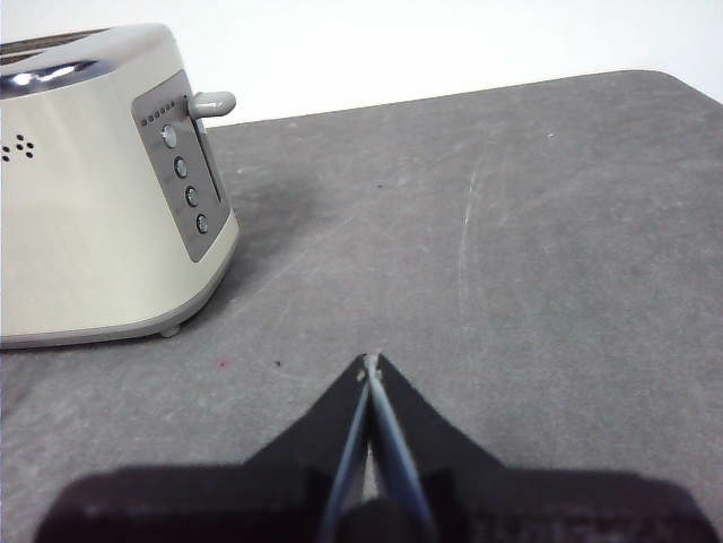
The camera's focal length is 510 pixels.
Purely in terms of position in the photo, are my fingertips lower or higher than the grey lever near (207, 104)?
Lower.
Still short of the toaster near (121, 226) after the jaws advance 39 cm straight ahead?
No.
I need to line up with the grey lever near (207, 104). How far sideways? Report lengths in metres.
Left: 0.110 m.
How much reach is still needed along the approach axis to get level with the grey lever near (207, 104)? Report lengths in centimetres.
25.6 cm.
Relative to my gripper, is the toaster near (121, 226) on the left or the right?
Left.
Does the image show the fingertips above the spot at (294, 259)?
No.
